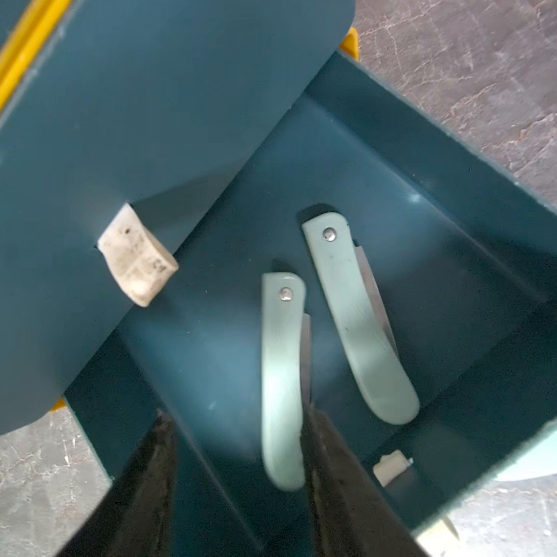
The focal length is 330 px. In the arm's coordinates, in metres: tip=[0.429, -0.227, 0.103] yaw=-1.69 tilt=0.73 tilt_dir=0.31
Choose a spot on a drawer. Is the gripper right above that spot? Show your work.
Drawer: pixel (480, 184)
Where the gripper would land: (292, 384)
Gap right in the image ≈ 0.078 m
Gap up in the image ≈ 0.075 m
Image right, in the arm's axes = (cos(yaw), sin(yaw)) = (cos(-1.69), sin(-1.69)) = (-0.119, -0.993)
Image up, in the arm's axes = (-sin(yaw), cos(yaw)) = (0.993, -0.119)
Move = gap right * image right + gap up * image up = 0.078 * (-0.119, -0.993) + 0.075 * (0.993, -0.119) = (0.065, -0.086) m
New position = tip + move = (0.429, -0.227) + (0.065, -0.086) = (0.494, -0.313) m
Length of the move = sqrt(0.065^2 + (-0.086)^2) = 0.108 m
Lined up (within 0.02 m)? 0.108 >= 0.02, so no
